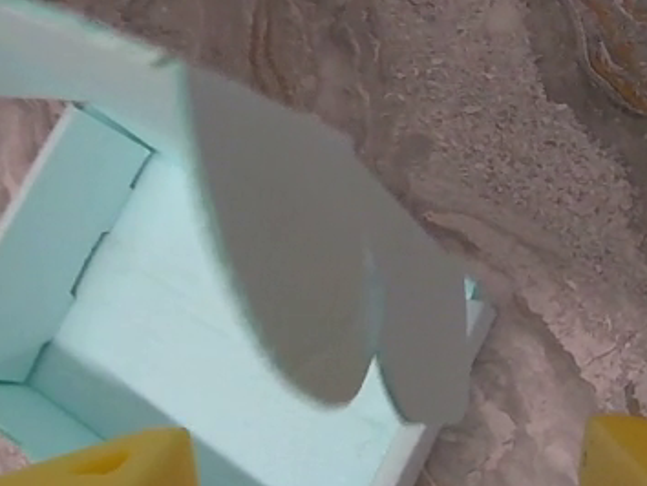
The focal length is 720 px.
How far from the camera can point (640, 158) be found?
0.702ft

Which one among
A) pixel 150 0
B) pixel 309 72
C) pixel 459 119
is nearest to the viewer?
pixel 459 119

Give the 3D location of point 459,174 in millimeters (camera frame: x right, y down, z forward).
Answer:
(46, -23, 235)

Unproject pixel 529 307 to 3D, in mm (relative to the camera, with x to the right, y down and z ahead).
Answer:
(64, 20, 218)

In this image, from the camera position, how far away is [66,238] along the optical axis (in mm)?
265

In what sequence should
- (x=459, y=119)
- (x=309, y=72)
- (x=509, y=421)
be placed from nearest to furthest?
(x=509, y=421), (x=459, y=119), (x=309, y=72)

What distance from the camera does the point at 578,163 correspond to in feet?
0.72

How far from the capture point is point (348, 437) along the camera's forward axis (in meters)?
0.23

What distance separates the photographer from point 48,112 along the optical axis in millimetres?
306

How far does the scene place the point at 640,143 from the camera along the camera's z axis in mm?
215

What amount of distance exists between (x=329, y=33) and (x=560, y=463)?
0.17 meters

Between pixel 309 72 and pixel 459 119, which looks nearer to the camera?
pixel 459 119

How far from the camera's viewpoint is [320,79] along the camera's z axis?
10.30 inches

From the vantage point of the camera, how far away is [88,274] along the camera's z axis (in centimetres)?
27.8

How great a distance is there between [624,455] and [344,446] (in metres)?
0.16

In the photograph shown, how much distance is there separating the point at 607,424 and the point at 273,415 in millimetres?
166

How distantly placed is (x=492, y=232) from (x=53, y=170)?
14.9cm

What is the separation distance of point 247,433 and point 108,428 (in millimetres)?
54

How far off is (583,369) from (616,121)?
78mm

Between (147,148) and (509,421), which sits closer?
(509,421)

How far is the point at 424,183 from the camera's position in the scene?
23.8 centimetres

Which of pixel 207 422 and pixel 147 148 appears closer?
pixel 207 422

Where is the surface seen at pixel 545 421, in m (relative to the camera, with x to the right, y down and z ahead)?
(0.066, 0.052, 0.210)
